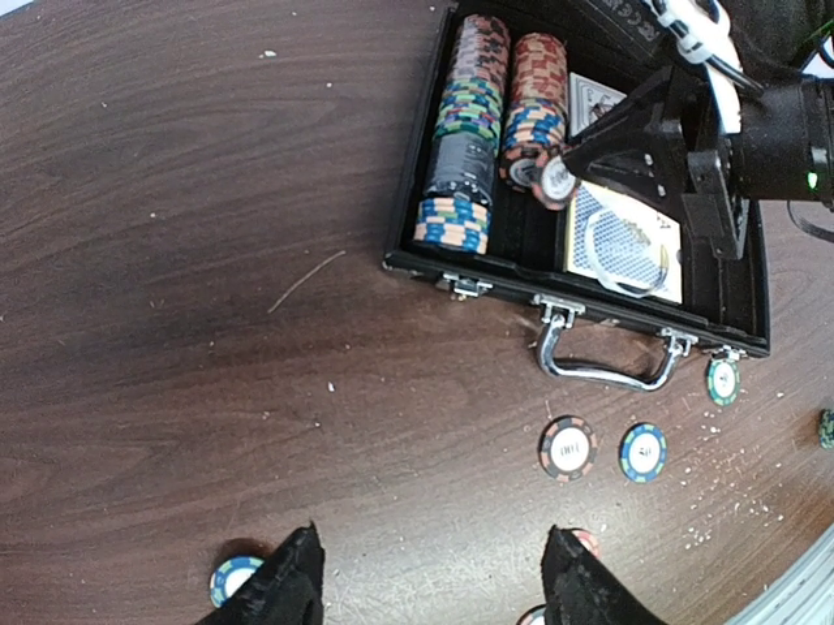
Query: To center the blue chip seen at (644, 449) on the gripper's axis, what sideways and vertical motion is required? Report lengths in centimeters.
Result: Move the gripper 14.3 centimeters right and 9.9 centimeters down.
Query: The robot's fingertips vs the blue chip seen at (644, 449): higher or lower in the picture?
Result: In the picture, the robot's fingertips appear lower than the blue chip seen at (644, 449).
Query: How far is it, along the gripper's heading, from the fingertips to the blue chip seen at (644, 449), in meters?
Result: About 0.145 meters along the axis.
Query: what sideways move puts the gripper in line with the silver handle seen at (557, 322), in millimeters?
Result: Close to 70 millimeters right.
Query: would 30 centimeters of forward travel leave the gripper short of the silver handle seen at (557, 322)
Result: no
